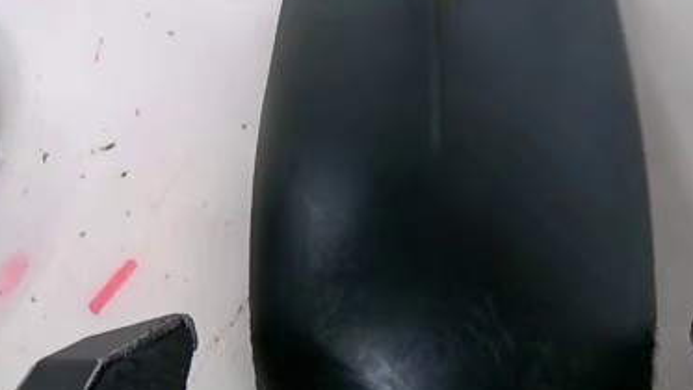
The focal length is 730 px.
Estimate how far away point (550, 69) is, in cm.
10.9
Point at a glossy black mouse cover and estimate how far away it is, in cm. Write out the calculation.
Pixel: (454, 259)
Opposite edges: (251, 274), (653, 274)
Size in the image = 653 − 251 = 402 px
True size ≈ 5.8 cm
Depth = focal length × true size / size in the image = 730 × 5.8 / 402 = 10.5 cm
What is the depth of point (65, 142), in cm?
14.3
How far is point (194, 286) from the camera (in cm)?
13.1
